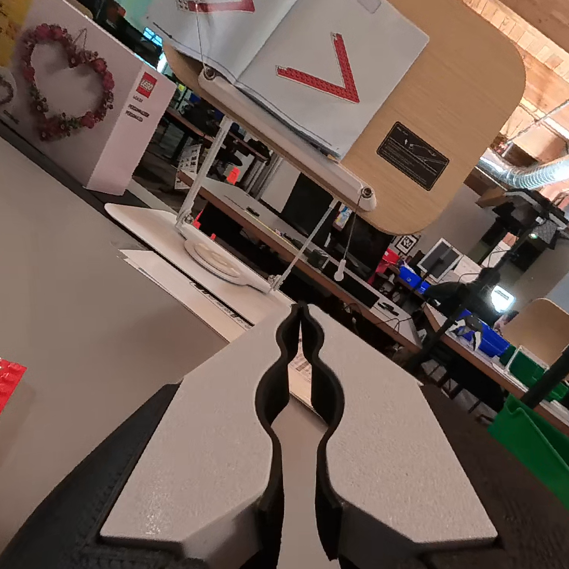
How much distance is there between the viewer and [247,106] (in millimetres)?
442

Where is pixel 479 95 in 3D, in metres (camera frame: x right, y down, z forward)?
(0.207, -0.191, 0.467)

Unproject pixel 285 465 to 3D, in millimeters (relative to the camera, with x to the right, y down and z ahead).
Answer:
(1, 116, 247)

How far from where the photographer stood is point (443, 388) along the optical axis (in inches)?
144.66

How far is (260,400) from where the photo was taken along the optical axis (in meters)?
0.09

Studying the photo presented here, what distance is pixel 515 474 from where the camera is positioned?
6.9 cm

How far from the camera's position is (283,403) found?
0.11 metres

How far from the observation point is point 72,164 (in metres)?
0.48

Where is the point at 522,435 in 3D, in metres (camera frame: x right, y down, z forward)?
(0.179, 0.116, 0.292)

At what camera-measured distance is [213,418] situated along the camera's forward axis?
85 mm

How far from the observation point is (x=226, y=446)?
3.04 inches

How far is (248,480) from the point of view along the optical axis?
0.07 meters
